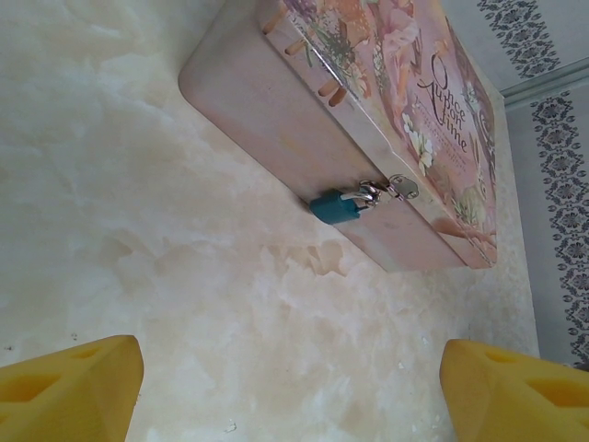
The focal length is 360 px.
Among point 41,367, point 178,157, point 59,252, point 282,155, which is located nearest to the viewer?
point 41,367

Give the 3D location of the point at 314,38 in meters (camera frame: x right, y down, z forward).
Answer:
(0.011, -0.078, 0.152)

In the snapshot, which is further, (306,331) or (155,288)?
(306,331)

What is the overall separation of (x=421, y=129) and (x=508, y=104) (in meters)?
0.748

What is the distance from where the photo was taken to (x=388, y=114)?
0.626 ft

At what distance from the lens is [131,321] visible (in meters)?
0.163

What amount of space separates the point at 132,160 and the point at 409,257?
0.211 m

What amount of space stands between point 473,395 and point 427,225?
17.0 centimetres

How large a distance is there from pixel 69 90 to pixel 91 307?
0.097m

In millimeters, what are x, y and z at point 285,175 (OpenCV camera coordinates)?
(-2, -32, 237)

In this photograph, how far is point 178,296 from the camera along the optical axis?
181 millimetres

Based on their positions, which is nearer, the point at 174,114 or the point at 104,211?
the point at 104,211

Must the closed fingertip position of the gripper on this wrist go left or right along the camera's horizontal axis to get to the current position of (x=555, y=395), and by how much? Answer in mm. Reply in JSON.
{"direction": "right", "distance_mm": 53}

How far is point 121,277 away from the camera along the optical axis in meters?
0.163

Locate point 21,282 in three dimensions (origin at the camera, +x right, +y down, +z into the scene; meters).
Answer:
(-0.102, 0.022, 0.137)

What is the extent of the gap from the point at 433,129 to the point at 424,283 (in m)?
0.189

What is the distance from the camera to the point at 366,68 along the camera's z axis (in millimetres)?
182

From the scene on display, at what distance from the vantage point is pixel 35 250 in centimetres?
14.2

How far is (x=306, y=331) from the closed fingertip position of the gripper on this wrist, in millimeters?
151

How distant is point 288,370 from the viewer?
0.732ft

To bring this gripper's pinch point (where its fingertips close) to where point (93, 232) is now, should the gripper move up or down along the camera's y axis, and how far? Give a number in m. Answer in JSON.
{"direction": "up", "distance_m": 0.031}

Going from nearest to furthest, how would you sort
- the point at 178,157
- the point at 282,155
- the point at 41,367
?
the point at 41,367, the point at 178,157, the point at 282,155

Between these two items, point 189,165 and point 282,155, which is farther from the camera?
point 282,155

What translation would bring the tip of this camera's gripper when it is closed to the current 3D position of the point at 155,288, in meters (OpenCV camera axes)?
(-0.065, -0.003, 0.079)

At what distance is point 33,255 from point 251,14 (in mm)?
133

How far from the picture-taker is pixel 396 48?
213 mm

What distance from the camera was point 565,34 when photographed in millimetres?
658
